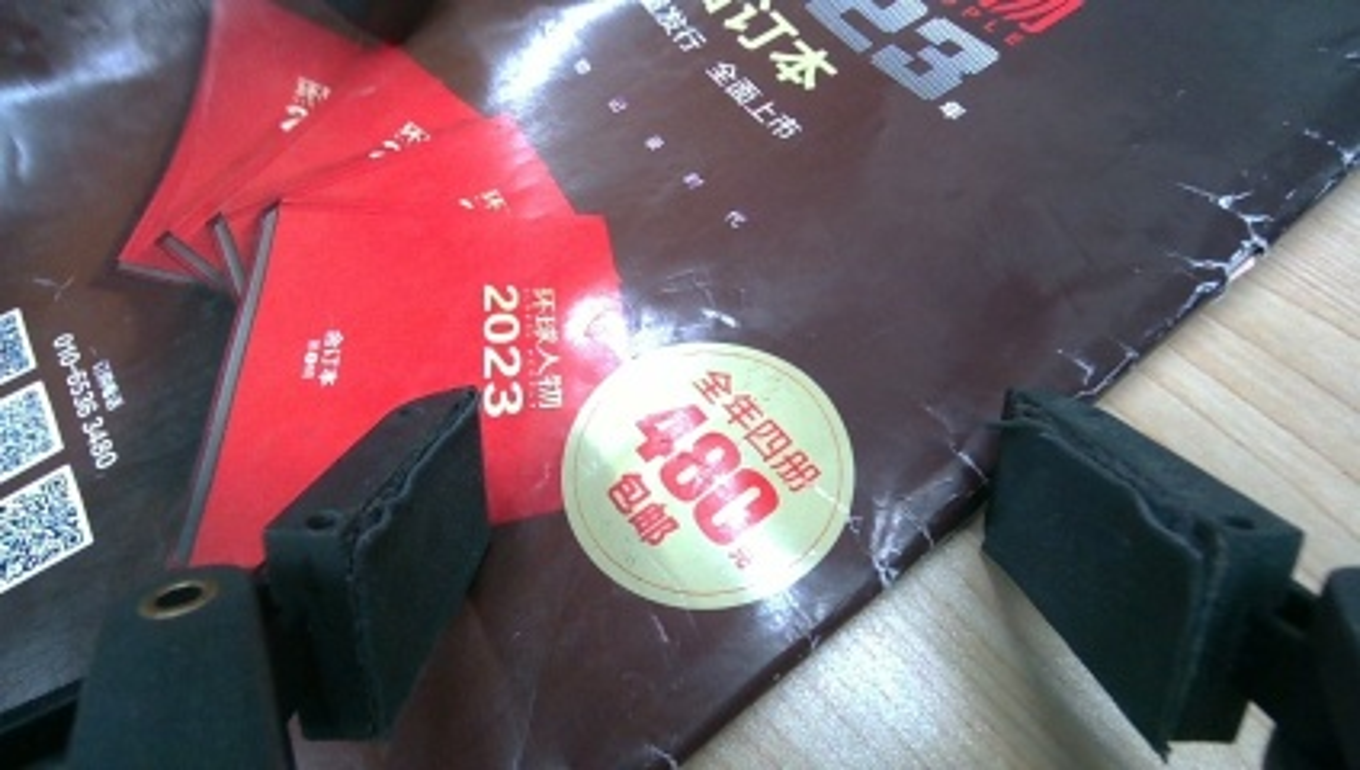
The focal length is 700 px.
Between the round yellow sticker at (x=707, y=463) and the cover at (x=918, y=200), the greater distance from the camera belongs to the cover.
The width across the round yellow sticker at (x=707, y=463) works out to four centimetres.
